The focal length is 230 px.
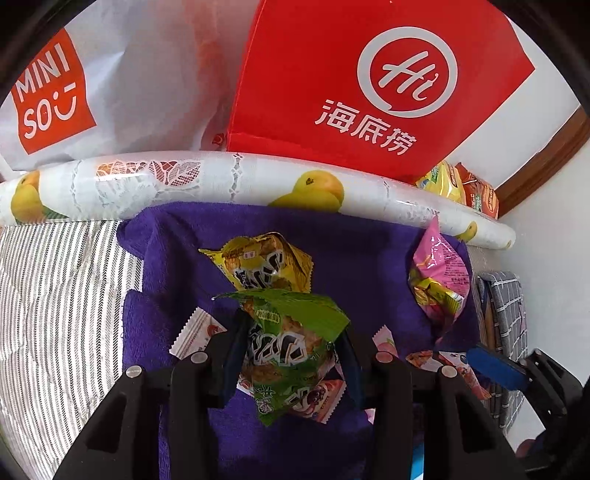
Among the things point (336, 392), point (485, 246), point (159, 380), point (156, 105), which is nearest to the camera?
point (159, 380)

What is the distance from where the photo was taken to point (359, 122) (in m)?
0.157

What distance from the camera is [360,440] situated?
13.9 centimetres

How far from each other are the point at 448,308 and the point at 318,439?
0.153 metres

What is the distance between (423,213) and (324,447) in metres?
0.230

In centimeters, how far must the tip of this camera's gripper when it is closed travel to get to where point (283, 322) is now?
3.8

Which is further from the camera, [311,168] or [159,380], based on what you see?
[311,168]

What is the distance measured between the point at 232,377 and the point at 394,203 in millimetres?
180

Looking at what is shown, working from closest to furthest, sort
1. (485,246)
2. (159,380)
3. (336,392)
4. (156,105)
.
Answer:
(159,380)
(156,105)
(336,392)
(485,246)

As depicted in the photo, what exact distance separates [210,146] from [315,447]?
0.280m

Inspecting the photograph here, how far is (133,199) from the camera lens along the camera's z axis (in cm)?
12.2

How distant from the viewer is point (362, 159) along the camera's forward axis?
196 mm

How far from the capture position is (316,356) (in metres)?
0.093

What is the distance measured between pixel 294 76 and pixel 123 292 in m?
0.199

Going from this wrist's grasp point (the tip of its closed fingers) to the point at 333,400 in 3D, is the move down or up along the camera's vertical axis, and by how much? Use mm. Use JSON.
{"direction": "down", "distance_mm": 70}

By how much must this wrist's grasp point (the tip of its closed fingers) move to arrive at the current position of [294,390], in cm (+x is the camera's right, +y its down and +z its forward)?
(0.1, 3.0, -3.5)

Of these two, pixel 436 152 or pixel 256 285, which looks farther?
pixel 436 152

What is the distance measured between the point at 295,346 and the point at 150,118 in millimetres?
167

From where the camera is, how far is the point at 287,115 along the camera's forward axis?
0.494ft

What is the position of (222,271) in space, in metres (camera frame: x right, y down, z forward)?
(-0.049, 0.011, 0.154)

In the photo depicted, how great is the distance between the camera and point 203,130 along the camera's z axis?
6.67 inches

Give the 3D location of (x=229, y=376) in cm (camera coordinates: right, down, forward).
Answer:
(-2.2, 4.3, 7.0)

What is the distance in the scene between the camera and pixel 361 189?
16.6cm

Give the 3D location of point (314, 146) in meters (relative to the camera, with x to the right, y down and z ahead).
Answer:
(0.020, -0.096, 0.182)

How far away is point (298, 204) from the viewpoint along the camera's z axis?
15.9 centimetres

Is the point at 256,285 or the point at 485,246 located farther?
the point at 485,246

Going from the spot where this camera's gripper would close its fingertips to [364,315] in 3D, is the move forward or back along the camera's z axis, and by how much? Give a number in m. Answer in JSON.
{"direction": "forward", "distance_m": 0.060}
